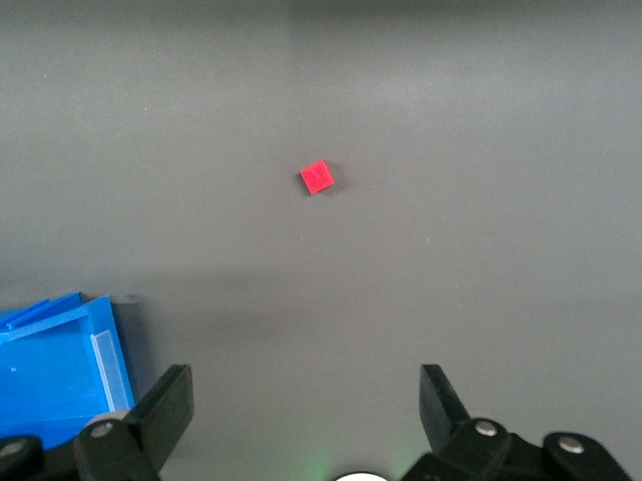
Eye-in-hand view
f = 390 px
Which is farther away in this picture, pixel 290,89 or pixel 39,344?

Pixel 39,344.

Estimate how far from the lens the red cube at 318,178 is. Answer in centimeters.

55.4 cm.

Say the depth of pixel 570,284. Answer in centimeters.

59.5 cm.

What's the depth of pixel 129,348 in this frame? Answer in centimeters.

64.0 cm.

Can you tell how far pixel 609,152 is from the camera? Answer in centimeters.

55.2 cm.

